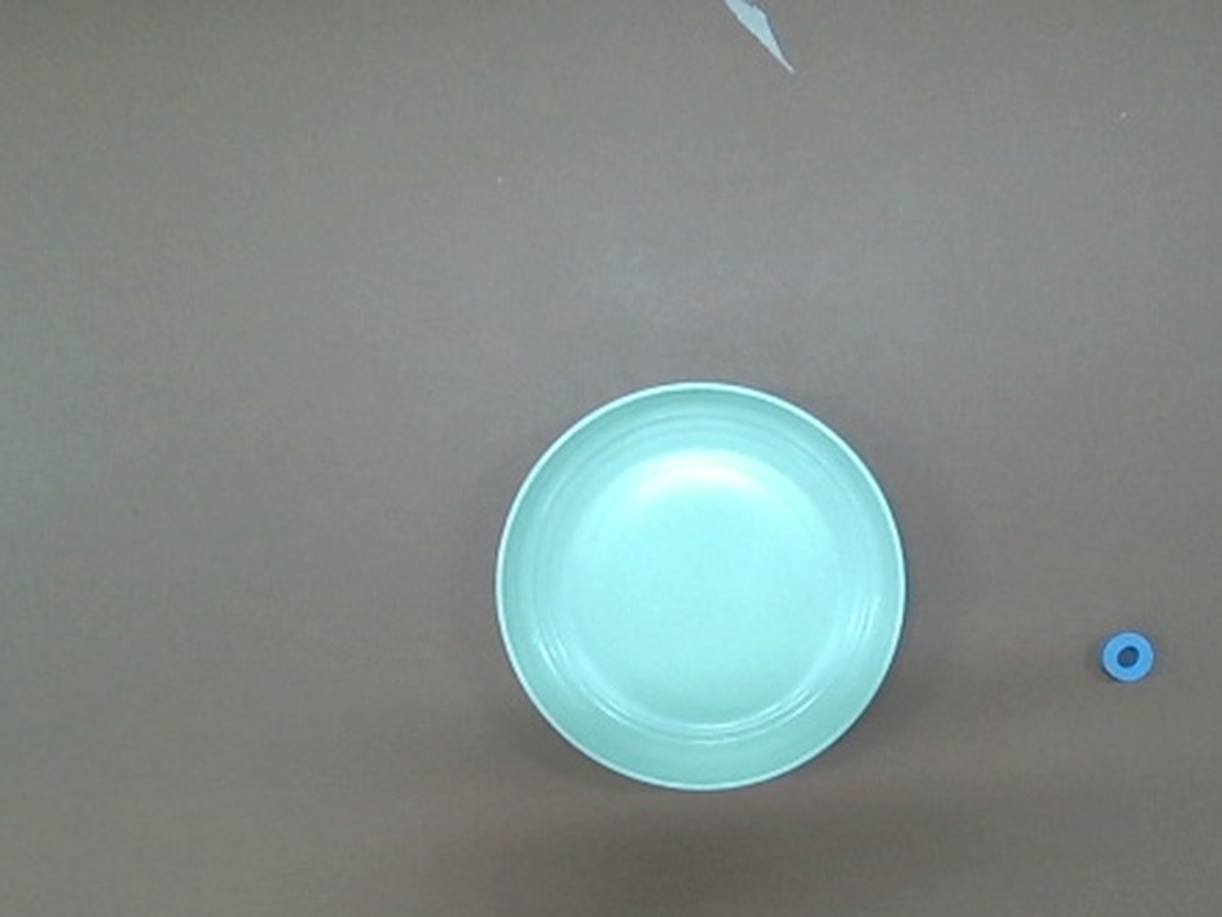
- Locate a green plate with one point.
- (703, 587)
